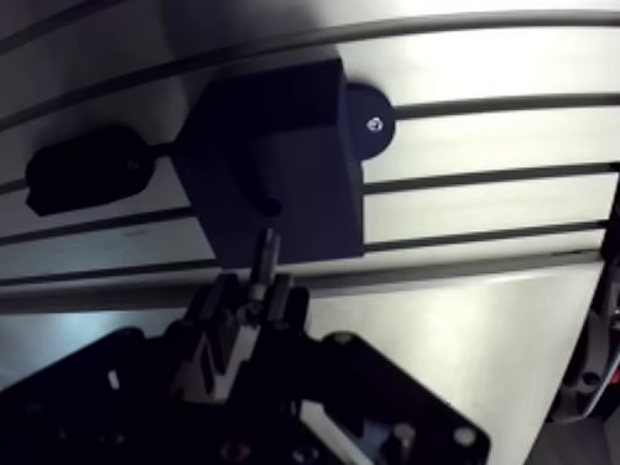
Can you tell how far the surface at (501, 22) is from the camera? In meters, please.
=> 0.212 meters
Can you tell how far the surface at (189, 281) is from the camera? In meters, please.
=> 0.364 meters
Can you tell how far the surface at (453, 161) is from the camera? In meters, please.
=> 0.269 meters
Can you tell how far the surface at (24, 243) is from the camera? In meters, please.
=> 0.352 meters
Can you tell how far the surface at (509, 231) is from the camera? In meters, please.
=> 0.306 meters
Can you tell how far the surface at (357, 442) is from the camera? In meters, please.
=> 0.117 meters
